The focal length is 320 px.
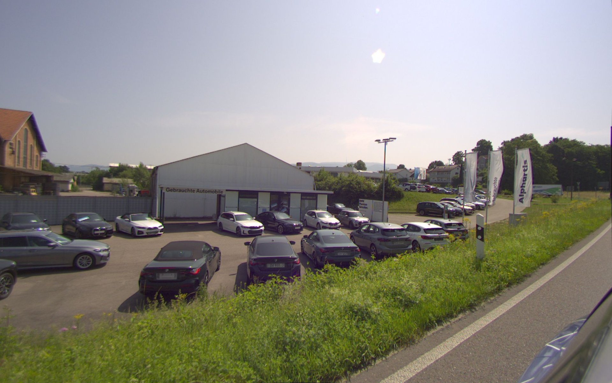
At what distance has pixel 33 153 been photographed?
6006 centimetres

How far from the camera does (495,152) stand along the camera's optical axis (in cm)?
2161

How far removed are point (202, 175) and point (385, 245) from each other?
2268cm

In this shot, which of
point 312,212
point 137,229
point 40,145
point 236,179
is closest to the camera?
point 137,229

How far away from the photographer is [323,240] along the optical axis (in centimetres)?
1313

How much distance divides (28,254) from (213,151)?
2176 centimetres

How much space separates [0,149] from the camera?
1871 inches

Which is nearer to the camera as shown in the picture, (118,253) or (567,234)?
(567,234)

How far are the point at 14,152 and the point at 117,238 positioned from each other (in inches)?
1869

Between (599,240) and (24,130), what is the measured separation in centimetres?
7498

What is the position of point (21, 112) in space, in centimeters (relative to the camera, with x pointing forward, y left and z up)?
(5528, 4902, 1269)

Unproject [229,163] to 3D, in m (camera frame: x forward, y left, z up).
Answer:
(33.21, 7.63, 2.44)

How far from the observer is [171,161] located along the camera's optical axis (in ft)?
101

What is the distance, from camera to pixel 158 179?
30.2 metres

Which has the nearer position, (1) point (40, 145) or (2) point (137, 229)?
(2) point (137, 229)

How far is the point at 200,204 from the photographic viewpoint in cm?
3193

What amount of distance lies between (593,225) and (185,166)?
98.1 ft

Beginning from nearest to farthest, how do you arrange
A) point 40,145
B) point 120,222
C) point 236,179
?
point 120,222, point 236,179, point 40,145

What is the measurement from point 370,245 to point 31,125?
69749 millimetres

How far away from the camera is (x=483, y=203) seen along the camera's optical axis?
45711 mm

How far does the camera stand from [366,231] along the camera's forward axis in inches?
643

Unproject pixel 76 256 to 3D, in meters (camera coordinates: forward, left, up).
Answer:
(12.44, 8.87, -2.61)
